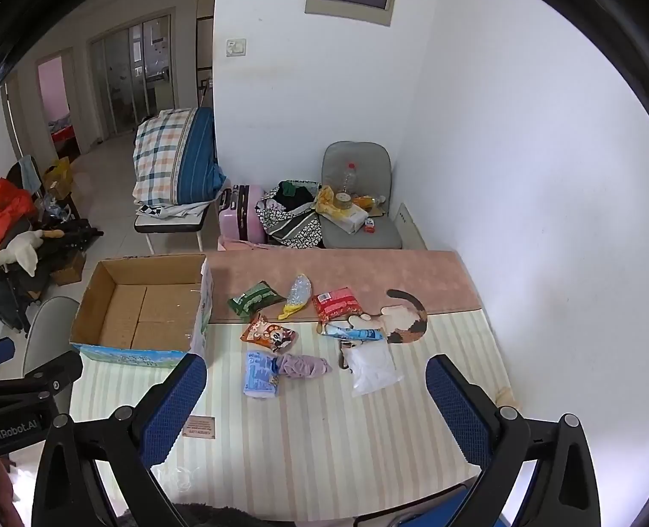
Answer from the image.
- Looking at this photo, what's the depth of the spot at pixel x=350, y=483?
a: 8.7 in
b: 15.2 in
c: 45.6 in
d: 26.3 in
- b
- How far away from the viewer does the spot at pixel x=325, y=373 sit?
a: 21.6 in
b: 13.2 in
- a
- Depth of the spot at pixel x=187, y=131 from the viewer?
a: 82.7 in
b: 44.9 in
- b
